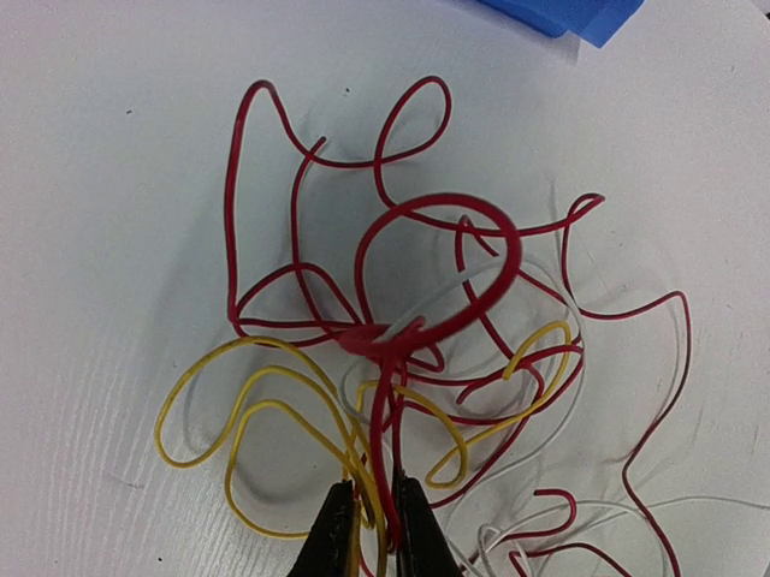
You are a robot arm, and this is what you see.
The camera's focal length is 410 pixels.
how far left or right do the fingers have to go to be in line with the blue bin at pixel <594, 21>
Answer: Right 3.6 inches.
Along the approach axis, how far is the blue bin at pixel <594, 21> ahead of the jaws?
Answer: 4.0 inches.
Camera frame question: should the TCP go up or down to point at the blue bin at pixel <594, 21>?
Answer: Up.
